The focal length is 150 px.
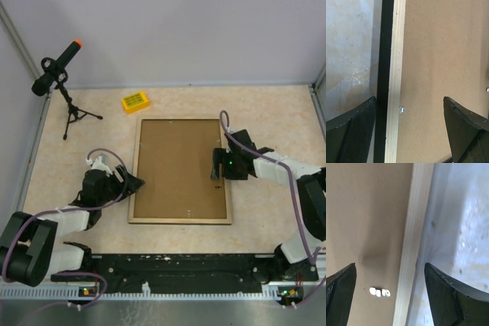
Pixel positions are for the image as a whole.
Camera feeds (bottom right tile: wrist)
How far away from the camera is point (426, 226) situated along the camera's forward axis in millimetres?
140

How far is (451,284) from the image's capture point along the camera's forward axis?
9.3 cm

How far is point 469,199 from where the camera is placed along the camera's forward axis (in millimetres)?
126

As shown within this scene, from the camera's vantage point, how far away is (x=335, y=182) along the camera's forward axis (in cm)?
13.7

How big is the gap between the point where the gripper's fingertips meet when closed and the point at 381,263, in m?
0.02

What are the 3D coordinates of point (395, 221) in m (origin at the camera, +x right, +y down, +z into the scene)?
(-0.012, -0.022, 0.142)

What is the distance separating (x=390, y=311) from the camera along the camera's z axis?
0.19m

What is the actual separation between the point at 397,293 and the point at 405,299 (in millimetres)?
13

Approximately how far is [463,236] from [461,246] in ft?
0.03

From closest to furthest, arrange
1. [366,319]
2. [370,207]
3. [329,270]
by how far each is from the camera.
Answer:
[370,207] → [329,270] → [366,319]

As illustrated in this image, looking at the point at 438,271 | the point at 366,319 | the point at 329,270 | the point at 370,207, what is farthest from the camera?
the point at 366,319

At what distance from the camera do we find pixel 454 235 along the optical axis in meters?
0.14

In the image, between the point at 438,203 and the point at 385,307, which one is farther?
the point at 385,307

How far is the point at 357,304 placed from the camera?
0.634 ft

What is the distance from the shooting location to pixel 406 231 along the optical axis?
0.475 ft

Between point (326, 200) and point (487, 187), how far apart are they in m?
0.15

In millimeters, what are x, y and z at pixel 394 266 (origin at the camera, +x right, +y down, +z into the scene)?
(-15, 24, 161)

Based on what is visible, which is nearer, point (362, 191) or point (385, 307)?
point (362, 191)

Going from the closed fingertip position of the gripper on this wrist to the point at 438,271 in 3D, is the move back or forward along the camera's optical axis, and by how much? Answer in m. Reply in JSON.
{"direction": "back", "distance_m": 0.029}

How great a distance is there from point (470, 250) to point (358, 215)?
11.3cm

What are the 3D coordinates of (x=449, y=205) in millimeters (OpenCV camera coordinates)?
(36, -33, 130)

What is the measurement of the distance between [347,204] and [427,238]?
87mm

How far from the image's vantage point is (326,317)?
75 mm

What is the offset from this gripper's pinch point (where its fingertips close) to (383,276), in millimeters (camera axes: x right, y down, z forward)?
(-10, 16, 20)

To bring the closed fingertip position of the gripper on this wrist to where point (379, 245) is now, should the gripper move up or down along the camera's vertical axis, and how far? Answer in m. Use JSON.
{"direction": "up", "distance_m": 0.021}

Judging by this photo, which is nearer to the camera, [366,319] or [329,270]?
[329,270]
